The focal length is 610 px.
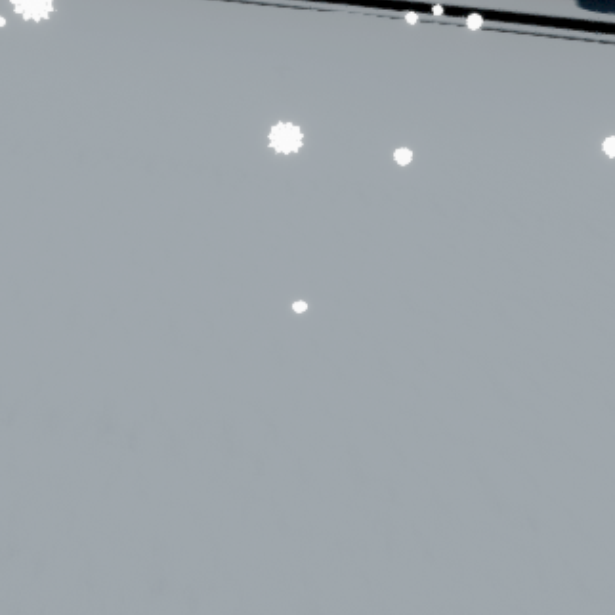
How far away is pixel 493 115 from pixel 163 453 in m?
5.22

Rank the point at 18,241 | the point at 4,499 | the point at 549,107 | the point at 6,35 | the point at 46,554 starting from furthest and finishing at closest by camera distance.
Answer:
1. the point at 6,35
2. the point at 549,107
3. the point at 18,241
4. the point at 4,499
5. the point at 46,554

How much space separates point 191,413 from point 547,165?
4061 millimetres

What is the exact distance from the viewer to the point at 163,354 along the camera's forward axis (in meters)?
3.70

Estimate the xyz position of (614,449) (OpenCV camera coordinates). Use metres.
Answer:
(1.55, 0.71, 2.92)

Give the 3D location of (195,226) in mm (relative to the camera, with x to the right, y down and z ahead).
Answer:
(-799, -637, 4815)

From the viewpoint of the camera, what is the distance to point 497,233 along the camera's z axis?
4.55 meters

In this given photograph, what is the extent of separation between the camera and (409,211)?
4.85 meters

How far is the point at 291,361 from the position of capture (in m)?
3.58

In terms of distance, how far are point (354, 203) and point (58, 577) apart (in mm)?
3248

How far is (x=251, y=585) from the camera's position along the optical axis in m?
2.61

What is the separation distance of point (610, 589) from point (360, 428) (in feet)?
4.35

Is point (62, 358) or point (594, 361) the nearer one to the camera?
point (594, 361)

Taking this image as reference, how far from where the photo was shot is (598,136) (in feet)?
19.8

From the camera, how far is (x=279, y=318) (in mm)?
3876

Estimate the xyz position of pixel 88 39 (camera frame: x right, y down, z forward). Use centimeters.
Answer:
(-295, -377, 887)

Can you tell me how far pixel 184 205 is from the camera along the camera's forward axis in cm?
505

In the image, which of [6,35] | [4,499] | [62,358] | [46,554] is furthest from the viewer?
[6,35]

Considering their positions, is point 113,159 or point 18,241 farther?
point 113,159

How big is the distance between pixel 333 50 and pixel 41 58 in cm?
371

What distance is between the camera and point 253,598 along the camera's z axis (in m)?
2.56

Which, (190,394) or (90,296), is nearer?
(190,394)

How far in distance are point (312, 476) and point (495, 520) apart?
0.86 m
